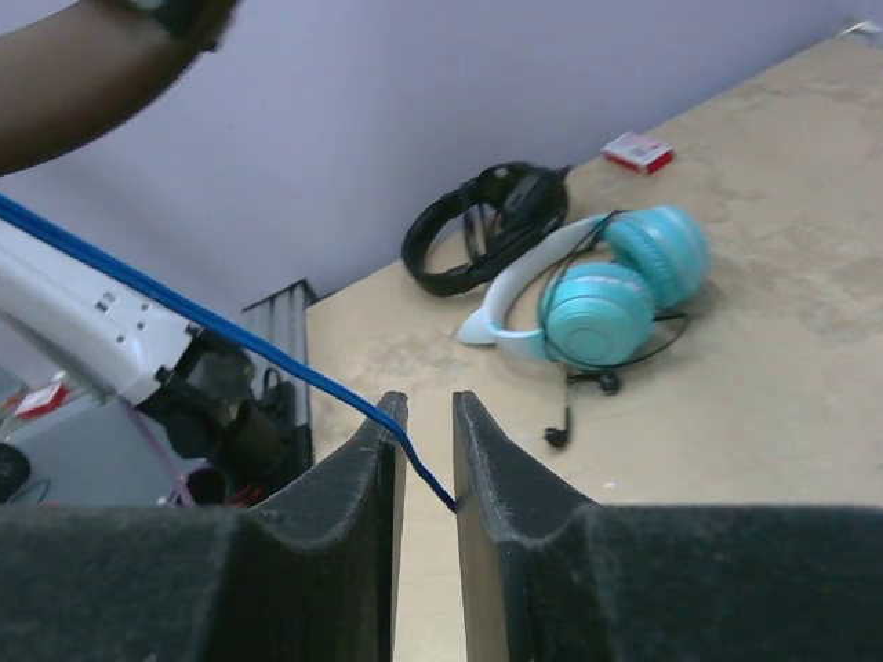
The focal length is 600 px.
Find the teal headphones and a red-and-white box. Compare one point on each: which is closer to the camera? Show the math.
Teal headphones: at (604, 304), depth ~ 43.7 cm
Red-and-white box: at (636, 152), depth ~ 65.9 cm
Compare the depths: 43.7 < 65.9
Closer: teal headphones
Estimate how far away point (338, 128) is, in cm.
68.1
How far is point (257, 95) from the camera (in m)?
0.645
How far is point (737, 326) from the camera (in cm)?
45.7
